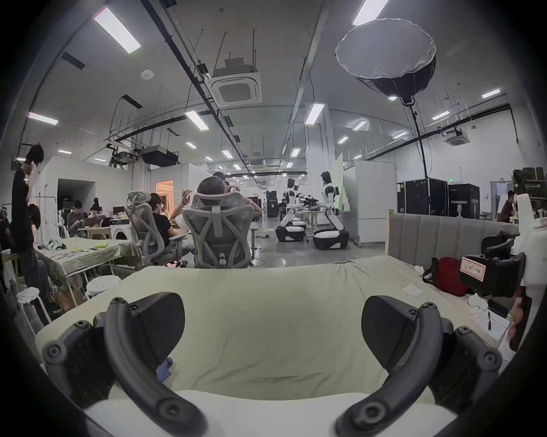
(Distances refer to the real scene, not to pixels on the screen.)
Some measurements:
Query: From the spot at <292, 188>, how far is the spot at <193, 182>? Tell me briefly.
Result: Close to 4.71m.
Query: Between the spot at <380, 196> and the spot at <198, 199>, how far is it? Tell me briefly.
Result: 3.34m
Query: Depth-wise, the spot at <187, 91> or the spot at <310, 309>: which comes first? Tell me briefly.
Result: Closer: the spot at <310, 309>
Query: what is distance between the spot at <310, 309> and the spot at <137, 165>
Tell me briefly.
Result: The distance is about 8.39m.
